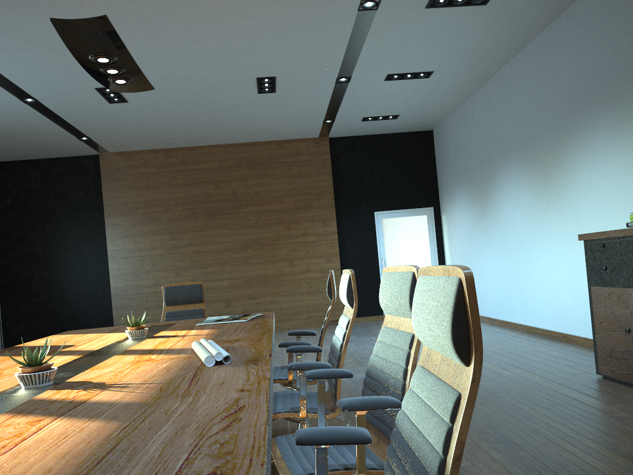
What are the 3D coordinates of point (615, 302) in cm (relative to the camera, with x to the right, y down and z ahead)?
(238, 52, 439)

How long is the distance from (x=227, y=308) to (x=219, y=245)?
1.22 meters

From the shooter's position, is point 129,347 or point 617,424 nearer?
point 129,347

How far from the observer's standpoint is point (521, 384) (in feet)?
15.3

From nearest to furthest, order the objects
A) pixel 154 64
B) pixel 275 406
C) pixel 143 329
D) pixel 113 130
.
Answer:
pixel 275 406 → pixel 143 329 → pixel 154 64 → pixel 113 130

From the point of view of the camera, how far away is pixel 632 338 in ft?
13.8

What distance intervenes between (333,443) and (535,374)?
4.07 metres

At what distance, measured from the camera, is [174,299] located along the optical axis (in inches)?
206

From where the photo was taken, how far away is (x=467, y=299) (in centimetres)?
110

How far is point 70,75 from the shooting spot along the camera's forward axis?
6.75 m

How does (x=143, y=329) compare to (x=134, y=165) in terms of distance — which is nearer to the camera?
(x=143, y=329)

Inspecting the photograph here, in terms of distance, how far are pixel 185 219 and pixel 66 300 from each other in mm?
2741

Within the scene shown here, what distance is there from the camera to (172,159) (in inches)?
424

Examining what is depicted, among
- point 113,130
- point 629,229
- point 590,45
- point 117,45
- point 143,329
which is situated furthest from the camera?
point 113,130

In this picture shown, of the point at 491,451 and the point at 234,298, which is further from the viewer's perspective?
the point at 234,298

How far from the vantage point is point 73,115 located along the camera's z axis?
27.1ft

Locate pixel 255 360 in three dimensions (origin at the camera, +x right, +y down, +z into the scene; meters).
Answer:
(-0.24, 0.49, 2.20)

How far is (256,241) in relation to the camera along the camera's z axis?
1077 cm

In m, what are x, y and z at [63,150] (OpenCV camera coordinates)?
(-4.65, -1.59, 10.25)

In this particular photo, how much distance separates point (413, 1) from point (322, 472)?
5.18m

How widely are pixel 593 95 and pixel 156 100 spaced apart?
5.59 m

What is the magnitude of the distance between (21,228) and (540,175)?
9.18 meters

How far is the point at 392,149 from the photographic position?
11.2 m
